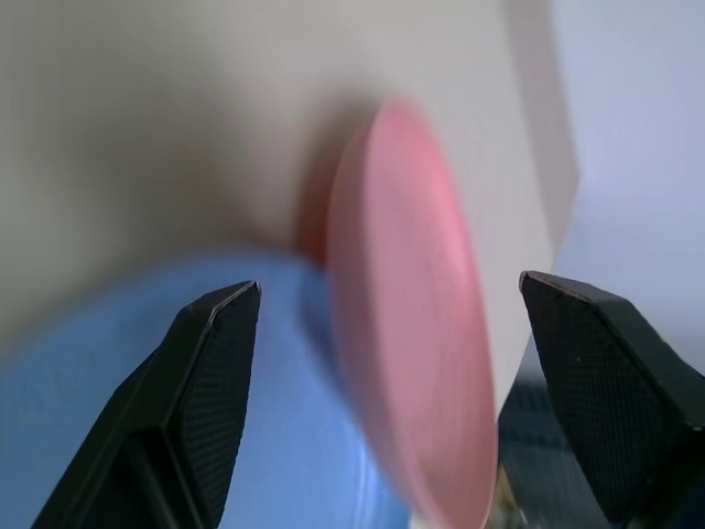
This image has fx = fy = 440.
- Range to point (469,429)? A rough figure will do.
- About 235 mm.
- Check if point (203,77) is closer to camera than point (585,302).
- no
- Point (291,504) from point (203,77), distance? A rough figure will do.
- My estimate is 170 mm.
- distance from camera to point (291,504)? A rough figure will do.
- Point (291,504) sits about 178 mm away.
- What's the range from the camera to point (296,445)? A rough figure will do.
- That's 181 mm.
